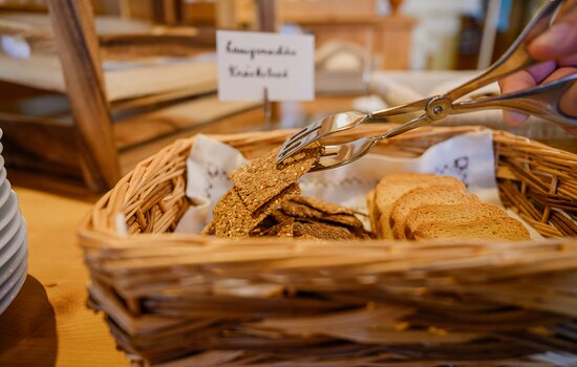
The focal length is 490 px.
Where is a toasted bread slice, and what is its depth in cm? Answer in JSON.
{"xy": [475, 230], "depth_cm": 38.8}
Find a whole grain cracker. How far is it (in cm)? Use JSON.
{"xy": [272, 175], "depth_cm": 40.9}
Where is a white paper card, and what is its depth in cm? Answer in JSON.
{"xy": [264, 66], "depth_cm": 52.7}
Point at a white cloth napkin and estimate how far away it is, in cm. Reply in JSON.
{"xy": [346, 177], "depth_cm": 51.0}
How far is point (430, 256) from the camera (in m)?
0.265
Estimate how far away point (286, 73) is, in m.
0.535
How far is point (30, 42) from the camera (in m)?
0.556
